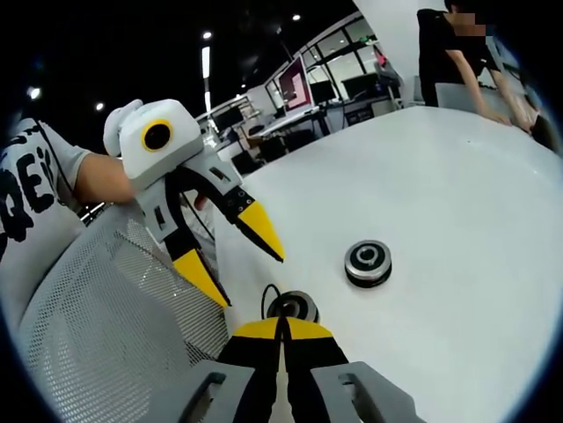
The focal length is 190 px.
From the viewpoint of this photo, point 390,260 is 133 millimetres away.
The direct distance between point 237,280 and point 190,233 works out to 105 millimetres.
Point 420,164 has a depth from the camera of 248 millimetres.
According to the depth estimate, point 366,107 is 1551 millimetres from the camera.
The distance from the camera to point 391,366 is 83 millimetres.
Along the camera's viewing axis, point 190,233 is 129 millimetres out.
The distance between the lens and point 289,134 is 2206 millimetres.
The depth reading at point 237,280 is 213 millimetres.
